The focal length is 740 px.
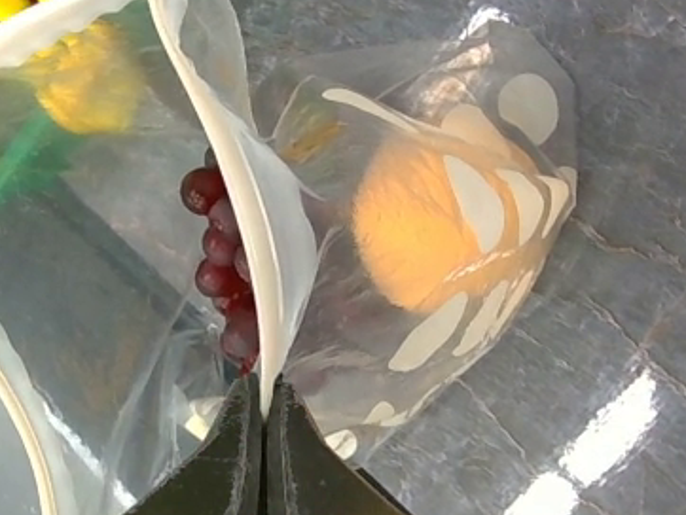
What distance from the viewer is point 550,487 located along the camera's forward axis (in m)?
0.347

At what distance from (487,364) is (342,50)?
166 millimetres

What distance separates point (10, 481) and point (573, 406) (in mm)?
399

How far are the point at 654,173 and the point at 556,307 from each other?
0.069 metres

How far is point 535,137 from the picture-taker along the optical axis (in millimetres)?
329

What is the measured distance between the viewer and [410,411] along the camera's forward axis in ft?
1.189

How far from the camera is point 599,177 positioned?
324 millimetres

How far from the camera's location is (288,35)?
1.237 ft

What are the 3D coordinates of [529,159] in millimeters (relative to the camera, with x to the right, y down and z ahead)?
(79, -41, 328)

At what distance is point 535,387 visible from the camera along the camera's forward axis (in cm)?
34.5

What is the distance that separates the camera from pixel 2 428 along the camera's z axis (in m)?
0.511

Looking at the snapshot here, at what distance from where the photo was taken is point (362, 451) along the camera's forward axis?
37.9 cm

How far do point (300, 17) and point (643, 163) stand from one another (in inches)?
6.88

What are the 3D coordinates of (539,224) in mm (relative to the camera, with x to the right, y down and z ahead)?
(80, -13, 314)

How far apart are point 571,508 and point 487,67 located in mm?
204

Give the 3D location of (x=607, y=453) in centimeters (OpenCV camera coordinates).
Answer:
(11.7, 8.7, 33.5)

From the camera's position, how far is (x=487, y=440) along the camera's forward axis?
1.173ft
